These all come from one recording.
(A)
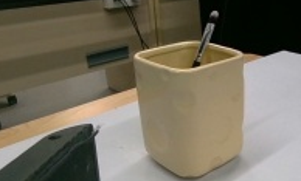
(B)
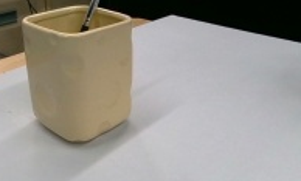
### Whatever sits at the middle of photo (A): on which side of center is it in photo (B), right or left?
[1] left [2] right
[1]

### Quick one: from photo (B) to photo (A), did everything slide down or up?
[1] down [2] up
[1]

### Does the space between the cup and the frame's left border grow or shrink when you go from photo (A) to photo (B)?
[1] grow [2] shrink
[2]

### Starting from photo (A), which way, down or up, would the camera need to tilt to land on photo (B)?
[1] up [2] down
[2]

